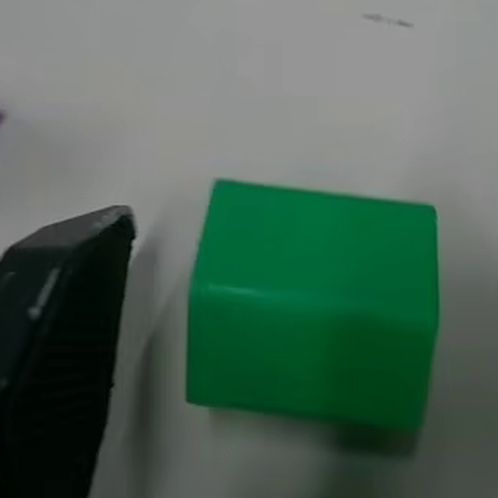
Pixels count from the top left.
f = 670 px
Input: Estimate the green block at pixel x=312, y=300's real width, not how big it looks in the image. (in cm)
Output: 3.0 cm.
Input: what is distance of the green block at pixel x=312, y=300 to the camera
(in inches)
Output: 3.2 in.
